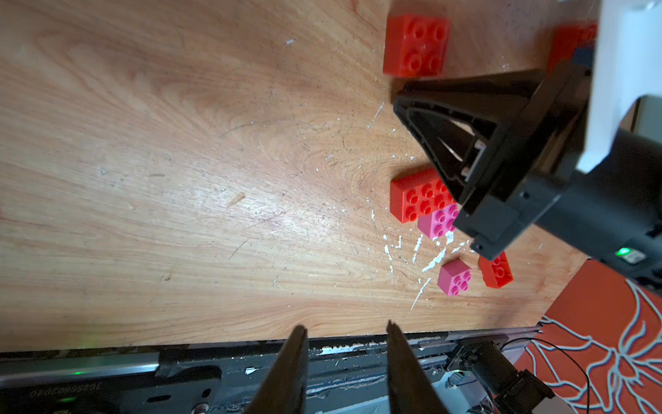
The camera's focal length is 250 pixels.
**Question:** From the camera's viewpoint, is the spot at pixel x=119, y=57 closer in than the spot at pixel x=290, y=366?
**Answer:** no

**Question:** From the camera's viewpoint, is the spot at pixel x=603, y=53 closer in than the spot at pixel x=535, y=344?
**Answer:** yes

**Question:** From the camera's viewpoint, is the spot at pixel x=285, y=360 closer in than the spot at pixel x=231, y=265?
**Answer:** yes

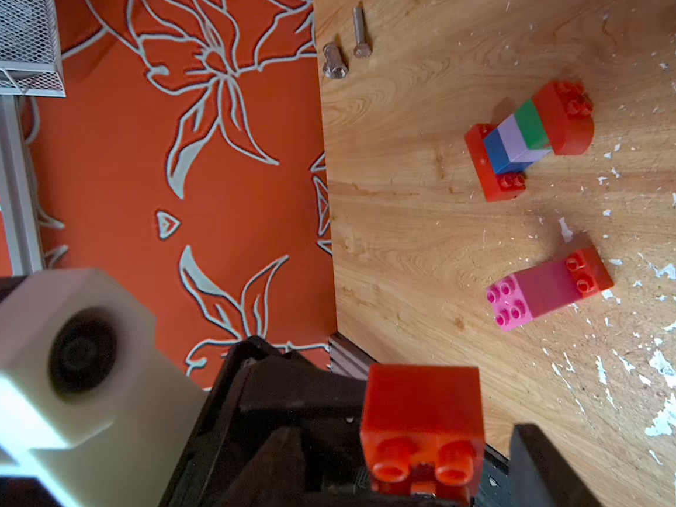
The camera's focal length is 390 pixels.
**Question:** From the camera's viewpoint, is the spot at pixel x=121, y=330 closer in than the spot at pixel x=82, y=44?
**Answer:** yes

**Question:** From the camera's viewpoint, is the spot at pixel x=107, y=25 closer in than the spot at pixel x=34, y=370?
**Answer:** no

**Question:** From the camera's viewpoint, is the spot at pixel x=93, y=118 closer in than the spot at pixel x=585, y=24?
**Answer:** no

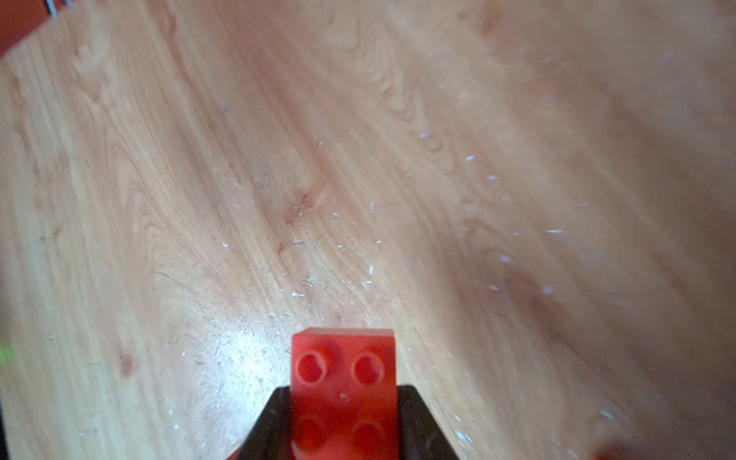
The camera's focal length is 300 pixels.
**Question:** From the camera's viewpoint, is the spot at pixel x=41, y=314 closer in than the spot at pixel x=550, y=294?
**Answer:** no

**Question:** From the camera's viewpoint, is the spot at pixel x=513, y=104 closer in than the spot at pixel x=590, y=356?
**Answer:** no

